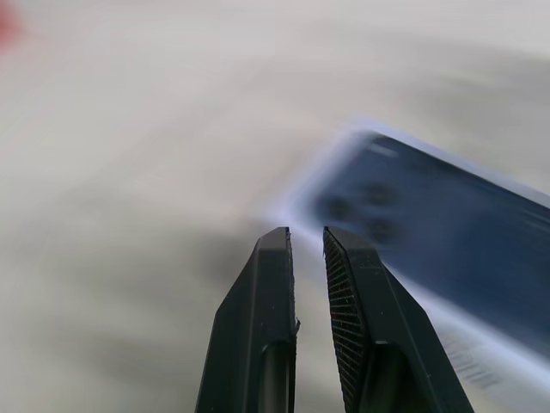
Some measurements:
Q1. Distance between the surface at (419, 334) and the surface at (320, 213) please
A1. about 7.8 centimetres

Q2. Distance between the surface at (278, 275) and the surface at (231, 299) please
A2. about 1.0 centimetres

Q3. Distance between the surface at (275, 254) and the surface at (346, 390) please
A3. about 3.2 centimetres

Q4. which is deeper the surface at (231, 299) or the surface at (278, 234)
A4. the surface at (278, 234)

